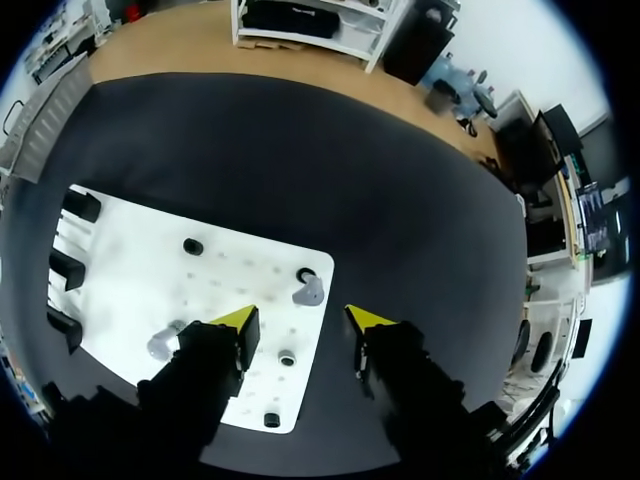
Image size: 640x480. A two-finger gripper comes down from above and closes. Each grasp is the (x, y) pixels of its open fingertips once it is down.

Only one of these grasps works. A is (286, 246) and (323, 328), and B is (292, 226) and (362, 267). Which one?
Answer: A

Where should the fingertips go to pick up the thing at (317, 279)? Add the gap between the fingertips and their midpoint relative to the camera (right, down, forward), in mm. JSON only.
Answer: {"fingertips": [[281, 274], [327, 303]], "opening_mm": 37, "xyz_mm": [-2, 37, 136]}

